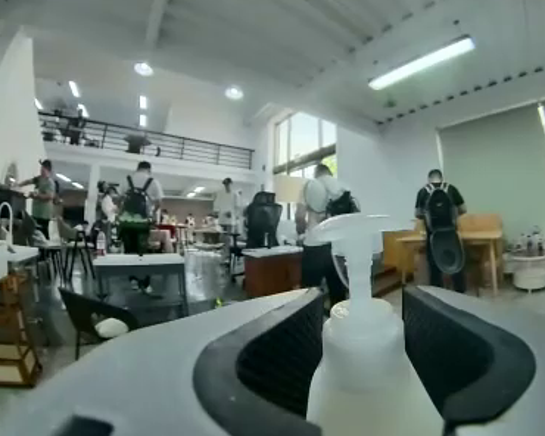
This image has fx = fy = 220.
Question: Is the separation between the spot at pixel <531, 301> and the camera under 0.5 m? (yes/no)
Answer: No.

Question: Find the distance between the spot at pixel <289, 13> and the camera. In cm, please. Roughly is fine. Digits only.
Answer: 159

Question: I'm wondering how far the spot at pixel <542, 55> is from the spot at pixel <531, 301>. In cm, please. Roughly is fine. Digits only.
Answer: 305

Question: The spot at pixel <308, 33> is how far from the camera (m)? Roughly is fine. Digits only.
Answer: 1.80

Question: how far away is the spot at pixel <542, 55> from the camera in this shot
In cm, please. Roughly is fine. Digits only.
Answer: 86

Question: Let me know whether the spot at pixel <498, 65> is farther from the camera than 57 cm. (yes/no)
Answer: Yes.

